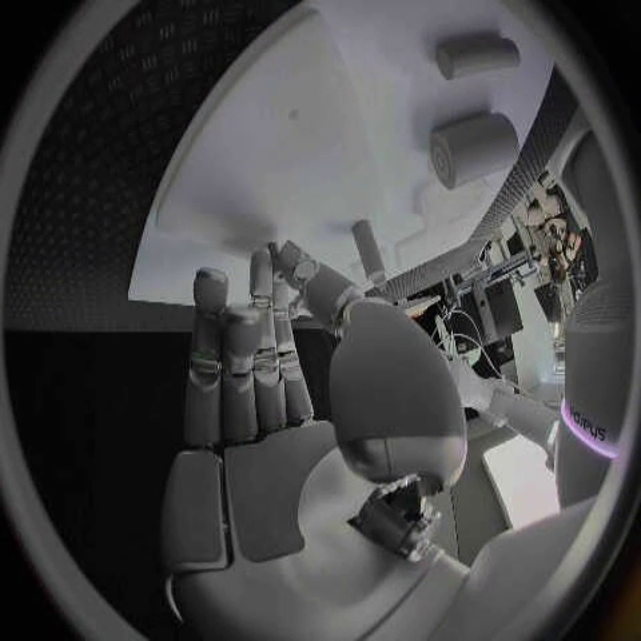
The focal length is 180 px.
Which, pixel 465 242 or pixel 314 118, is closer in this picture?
pixel 314 118

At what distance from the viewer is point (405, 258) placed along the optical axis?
0.273 m

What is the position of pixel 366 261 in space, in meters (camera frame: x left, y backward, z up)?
(-0.039, -0.130, 0.035)

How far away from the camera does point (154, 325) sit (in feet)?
0.628

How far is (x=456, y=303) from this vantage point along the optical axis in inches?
40.23

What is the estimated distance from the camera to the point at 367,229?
0.438 ft

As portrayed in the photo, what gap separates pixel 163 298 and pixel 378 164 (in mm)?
217

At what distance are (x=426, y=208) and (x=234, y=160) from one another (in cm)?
17.9

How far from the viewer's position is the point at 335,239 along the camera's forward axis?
15.8cm

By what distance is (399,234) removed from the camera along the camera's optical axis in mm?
192

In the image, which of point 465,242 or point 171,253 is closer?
point 171,253

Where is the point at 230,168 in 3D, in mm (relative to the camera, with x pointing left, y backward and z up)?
(40, -67, 56)

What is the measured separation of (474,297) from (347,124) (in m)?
1.432

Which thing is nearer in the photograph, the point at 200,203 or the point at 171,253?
the point at 200,203

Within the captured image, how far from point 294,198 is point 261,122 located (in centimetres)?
4.7

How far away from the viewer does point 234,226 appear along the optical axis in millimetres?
100

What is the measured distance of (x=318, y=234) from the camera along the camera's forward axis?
143 mm

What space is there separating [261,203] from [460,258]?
1.758ft

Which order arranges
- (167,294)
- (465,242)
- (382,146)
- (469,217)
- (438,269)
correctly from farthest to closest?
(438,269) > (465,242) > (469,217) > (167,294) > (382,146)

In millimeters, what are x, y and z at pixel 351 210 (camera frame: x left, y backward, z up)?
(-28, -128, 68)

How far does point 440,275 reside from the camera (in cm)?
53.9

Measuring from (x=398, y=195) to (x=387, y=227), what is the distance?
0.144 feet

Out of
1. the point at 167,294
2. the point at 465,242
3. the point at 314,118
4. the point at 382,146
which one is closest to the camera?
the point at 314,118
